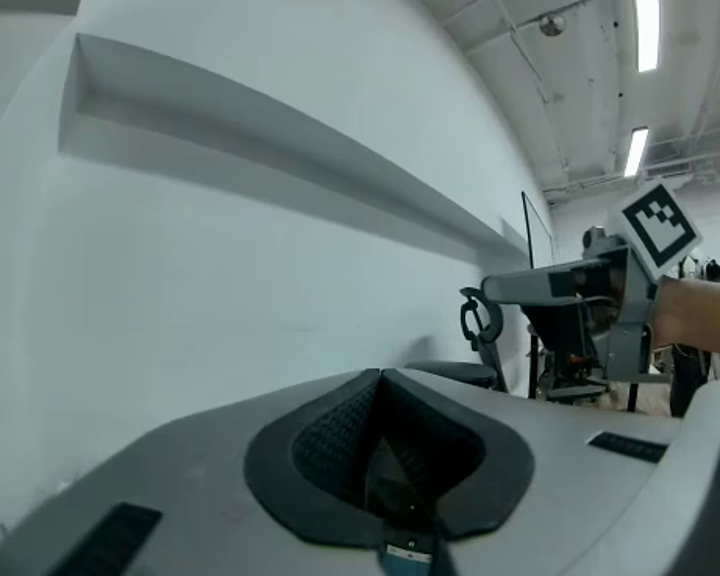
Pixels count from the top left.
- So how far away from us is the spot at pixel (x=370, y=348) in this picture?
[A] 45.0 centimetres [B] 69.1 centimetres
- B
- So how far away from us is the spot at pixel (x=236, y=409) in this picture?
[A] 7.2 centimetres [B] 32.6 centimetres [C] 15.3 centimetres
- A
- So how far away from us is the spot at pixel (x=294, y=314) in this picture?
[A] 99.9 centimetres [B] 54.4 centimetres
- B
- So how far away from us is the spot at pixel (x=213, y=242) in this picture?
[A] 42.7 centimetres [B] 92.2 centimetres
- A
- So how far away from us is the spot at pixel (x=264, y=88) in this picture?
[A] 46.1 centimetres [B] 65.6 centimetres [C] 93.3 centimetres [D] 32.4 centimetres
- D
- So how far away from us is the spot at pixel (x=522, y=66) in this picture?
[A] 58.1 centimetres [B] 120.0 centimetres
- B
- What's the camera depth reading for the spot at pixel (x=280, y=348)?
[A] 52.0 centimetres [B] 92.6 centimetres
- A
